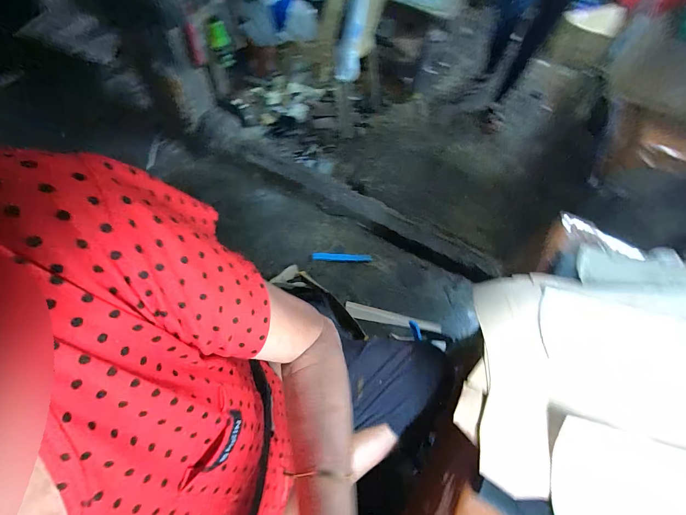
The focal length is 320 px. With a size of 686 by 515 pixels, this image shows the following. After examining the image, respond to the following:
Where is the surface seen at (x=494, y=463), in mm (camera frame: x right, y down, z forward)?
(157, 213, 331)

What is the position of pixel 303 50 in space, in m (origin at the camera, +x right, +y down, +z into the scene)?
(-0.169, -0.896, 1.381)

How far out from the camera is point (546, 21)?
4.736ft

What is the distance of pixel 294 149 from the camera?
1.583 meters

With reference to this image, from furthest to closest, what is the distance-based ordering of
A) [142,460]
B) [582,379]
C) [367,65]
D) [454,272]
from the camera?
[367,65]
[454,272]
[582,379]
[142,460]

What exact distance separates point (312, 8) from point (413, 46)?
0.639 meters

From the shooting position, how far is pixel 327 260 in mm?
1125

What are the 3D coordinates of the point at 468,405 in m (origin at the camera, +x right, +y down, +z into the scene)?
(0.141, 0.167, 0.361)

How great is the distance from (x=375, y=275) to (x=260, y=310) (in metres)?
0.892

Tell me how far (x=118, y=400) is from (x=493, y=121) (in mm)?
1928

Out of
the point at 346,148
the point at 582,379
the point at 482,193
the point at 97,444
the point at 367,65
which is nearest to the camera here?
the point at 97,444

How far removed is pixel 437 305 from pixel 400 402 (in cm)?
63.8

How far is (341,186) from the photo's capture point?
1181mm

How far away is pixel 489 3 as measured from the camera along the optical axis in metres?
1.634

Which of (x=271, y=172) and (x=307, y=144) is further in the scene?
(x=307, y=144)

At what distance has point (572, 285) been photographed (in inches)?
16.72

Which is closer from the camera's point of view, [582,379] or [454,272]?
[582,379]

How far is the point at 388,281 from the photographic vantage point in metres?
1.106

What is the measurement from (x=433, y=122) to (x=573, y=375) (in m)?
1.621

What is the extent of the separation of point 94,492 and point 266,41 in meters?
1.670

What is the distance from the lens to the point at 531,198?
1.302m

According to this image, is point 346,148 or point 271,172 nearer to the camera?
point 271,172

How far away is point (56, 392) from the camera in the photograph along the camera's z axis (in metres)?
0.147
